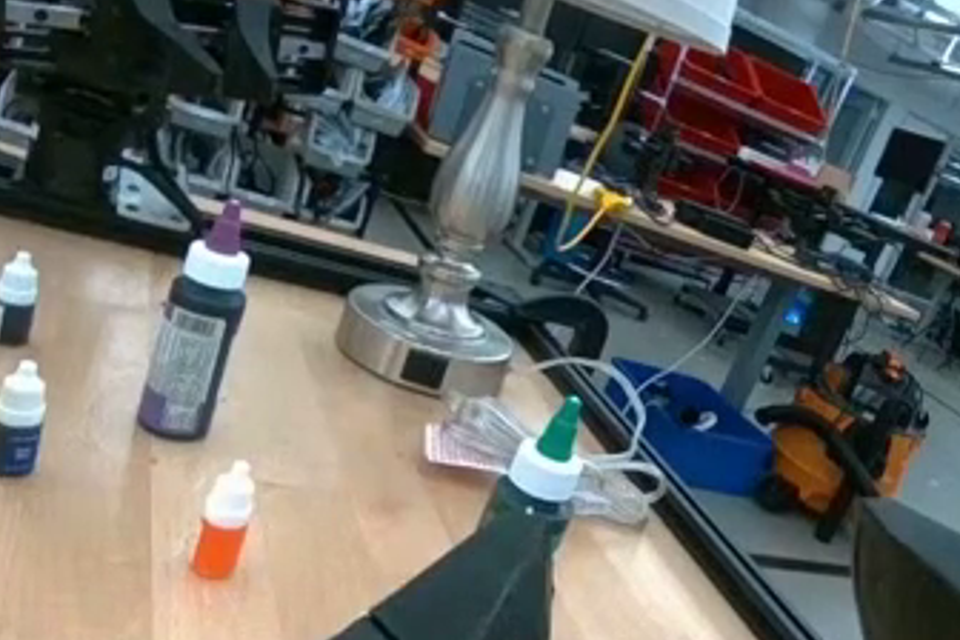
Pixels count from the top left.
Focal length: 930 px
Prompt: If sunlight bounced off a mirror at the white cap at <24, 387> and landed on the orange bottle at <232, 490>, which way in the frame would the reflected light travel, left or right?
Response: Right.

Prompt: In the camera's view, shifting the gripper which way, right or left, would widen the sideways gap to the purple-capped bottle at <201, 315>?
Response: Right.

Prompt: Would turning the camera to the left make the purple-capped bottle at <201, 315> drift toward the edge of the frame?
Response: No.

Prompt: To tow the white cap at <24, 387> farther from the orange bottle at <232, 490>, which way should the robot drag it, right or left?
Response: Left.

